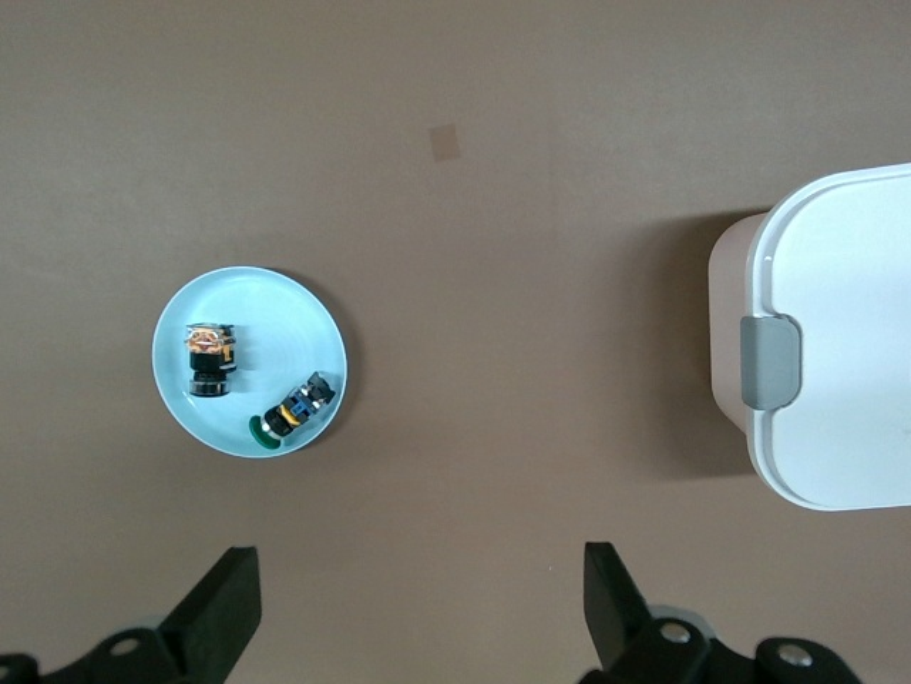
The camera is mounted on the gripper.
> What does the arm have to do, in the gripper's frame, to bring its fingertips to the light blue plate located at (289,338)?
left by 6.0 inches, up by 1.5 inches, forward by 14.5 inches
